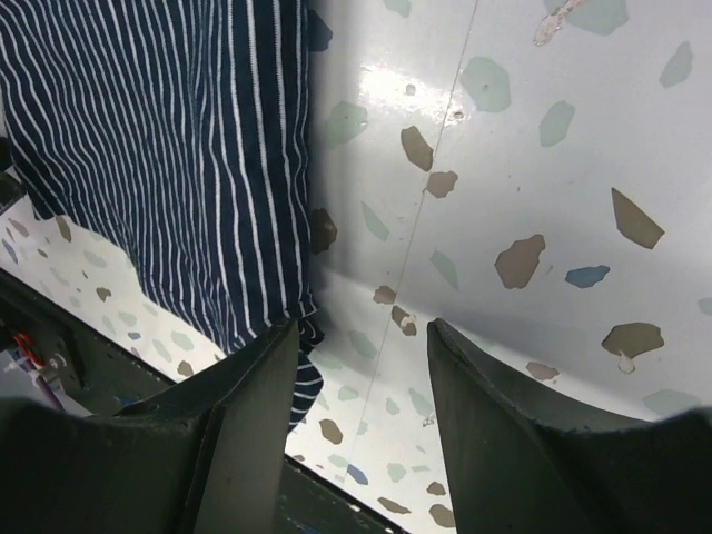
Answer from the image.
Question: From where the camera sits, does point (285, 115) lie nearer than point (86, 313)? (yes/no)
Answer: yes

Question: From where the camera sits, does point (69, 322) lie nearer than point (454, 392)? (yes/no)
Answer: no

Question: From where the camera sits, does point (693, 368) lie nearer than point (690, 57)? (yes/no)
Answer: no

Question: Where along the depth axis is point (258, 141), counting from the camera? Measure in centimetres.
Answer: approx. 12.8 centimetres

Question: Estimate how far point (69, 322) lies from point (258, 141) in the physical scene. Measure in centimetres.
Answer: approx. 29.4 centimetres

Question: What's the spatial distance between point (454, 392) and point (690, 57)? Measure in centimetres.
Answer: approx. 8.8 centimetres

